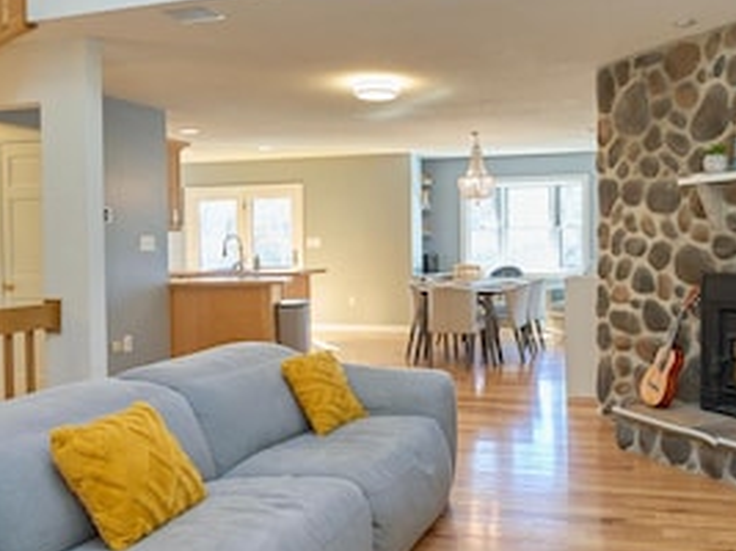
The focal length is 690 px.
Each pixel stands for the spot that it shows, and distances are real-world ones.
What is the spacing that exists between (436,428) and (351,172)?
668cm

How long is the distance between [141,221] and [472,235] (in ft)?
15.8

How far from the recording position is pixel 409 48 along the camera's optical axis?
4004 millimetres

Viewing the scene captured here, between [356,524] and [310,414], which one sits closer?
[356,524]

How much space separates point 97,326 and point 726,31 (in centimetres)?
372

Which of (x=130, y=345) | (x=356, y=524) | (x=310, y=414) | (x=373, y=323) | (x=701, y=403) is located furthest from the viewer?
(x=373, y=323)

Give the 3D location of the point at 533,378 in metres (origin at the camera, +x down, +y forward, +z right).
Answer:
(0.86, 5.67, 1.42)

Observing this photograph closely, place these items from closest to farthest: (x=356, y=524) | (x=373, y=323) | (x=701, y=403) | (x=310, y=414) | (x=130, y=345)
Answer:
(x=356, y=524) < (x=310, y=414) < (x=701, y=403) < (x=130, y=345) < (x=373, y=323)

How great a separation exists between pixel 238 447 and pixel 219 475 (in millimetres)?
142

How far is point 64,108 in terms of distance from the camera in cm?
413

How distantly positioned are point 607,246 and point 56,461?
336 centimetres

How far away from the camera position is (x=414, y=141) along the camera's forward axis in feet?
26.6

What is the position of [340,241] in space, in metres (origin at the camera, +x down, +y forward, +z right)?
(-0.47, 9.40, -0.26)

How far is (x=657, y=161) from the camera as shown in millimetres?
3893

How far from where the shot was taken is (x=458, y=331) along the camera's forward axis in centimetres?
634

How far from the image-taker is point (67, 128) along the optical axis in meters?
4.11

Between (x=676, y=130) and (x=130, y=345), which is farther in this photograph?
(x=130, y=345)

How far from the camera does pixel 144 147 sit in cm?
590

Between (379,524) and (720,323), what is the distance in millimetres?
2164

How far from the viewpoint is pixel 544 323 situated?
815 cm

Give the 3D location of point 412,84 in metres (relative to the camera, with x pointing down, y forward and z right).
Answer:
(-1.38, 4.94, 0.36)

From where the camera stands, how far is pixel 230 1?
332 cm

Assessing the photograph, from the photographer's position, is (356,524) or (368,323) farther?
(368,323)
